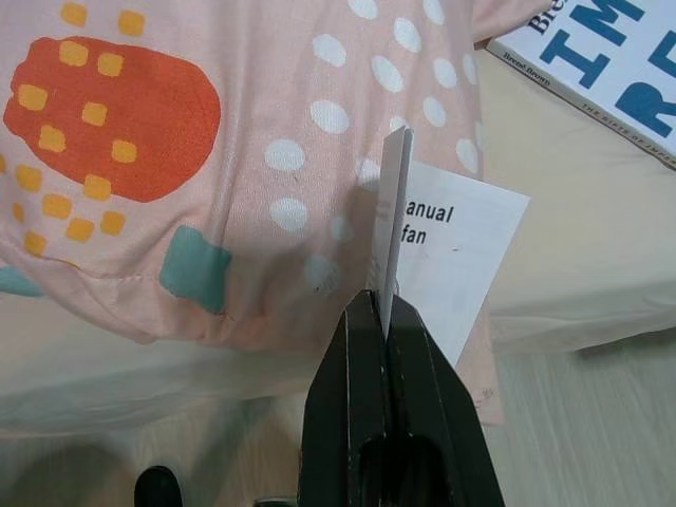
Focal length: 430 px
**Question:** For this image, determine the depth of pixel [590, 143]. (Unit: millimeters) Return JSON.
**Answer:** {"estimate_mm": 318}

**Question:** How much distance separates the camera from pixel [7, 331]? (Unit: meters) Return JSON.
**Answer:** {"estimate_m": 0.298}

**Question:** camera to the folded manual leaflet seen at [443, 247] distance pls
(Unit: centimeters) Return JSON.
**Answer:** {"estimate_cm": 14.4}

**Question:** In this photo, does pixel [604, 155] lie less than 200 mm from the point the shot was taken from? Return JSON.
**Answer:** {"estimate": false}

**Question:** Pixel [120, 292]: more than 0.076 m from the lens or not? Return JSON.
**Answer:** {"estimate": true}

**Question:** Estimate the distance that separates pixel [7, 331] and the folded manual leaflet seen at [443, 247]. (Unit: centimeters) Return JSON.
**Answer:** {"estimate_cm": 31.5}

